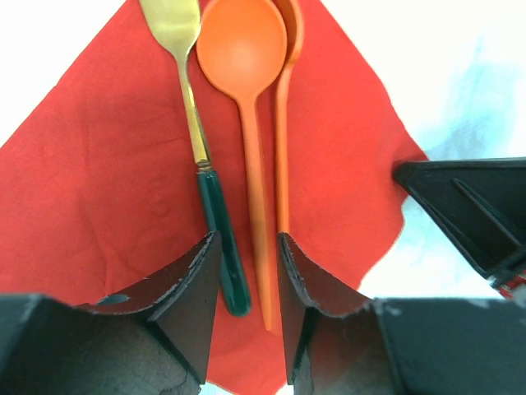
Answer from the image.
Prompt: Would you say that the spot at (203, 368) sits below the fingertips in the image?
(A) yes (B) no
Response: (A)

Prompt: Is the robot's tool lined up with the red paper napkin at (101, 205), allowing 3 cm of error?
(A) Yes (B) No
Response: (B)

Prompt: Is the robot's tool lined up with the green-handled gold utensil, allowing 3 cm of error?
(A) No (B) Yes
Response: (A)

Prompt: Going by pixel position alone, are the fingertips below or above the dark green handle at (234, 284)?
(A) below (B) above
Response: (B)

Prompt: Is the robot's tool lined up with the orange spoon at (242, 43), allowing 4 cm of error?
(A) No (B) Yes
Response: (A)

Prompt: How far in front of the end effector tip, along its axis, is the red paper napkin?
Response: 0.7 cm.

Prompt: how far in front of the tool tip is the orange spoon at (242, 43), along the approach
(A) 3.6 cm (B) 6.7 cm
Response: (B)

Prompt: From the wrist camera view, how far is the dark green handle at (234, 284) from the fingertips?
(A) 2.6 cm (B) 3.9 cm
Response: (B)

